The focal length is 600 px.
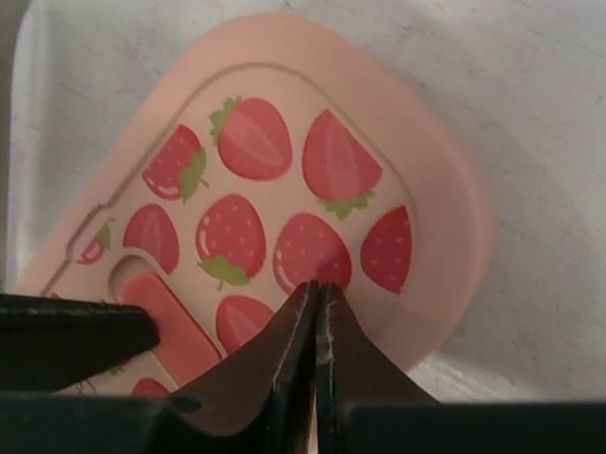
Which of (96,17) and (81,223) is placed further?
(96,17)

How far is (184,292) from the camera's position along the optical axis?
0.560 ft

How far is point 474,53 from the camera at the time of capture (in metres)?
0.17

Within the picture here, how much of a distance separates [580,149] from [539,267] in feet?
0.12

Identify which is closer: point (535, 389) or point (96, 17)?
point (535, 389)

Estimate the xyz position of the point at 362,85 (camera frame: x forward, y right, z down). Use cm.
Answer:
(14.1, 1.4, -3.4)

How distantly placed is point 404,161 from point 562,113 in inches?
2.39

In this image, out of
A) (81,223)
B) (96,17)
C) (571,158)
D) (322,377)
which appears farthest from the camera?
(96,17)

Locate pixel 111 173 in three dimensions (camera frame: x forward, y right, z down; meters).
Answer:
(0.179, -0.056, -0.016)

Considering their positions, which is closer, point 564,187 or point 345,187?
point 345,187

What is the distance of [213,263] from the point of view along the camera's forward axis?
0.542ft

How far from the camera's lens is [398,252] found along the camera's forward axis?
13.9cm

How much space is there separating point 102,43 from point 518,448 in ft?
0.79

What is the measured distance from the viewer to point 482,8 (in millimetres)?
173

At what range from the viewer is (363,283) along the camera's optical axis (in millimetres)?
143

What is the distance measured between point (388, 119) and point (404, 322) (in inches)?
1.90

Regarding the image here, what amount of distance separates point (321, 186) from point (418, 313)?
0.04 m

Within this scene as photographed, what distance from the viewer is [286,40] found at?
149mm

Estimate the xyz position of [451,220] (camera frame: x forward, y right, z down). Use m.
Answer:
(0.135, 0.034, -0.001)

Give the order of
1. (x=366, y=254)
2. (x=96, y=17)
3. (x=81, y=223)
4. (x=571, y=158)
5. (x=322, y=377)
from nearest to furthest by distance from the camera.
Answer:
(x=322, y=377) → (x=366, y=254) → (x=571, y=158) → (x=81, y=223) → (x=96, y=17)

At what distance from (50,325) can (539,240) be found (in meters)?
0.14

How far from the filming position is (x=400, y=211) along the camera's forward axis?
13.8 centimetres

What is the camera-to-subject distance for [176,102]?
0.543 ft
